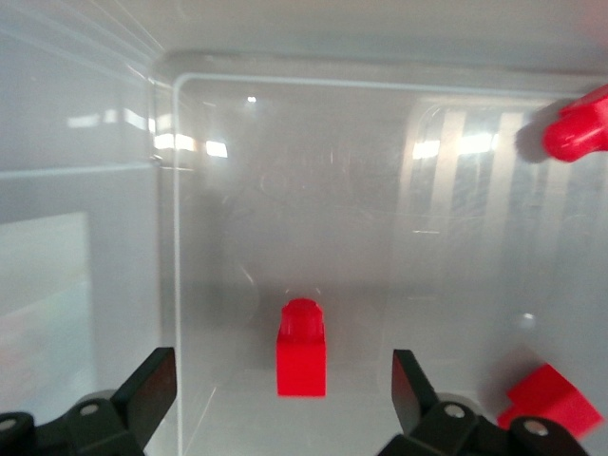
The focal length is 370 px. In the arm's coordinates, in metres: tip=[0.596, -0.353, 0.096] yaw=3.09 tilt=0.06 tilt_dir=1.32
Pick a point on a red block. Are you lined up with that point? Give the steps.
Red block: at (302, 347)
Spot straight below the gripper: (292, 314)
Error right in the image ≈ 0.007 m
Error up in the image ≈ -0.016 m
Image right, in the arm's axes = (cos(yaw), sin(yaw)) = (cos(3.09), sin(3.09)) = (-0.999, 0.052)
Image up, in the arm's axes = (-sin(yaw), cos(yaw)) = (-0.052, -0.999)
Move = error right · image right + error up · image up = 0.007 · (-0.999, 0.052) + (-0.016) · (-0.052, -0.999) = (-0.006, 0.016) m
Target = tip + move = (0.596, -0.353) + (-0.006, 0.016) = (0.590, -0.337) m
Length of the move = √((-0.006)² + 0.016²) = 0.017 m
Lined up (within 0.02 m)? 0.017 < 0.02, so yes
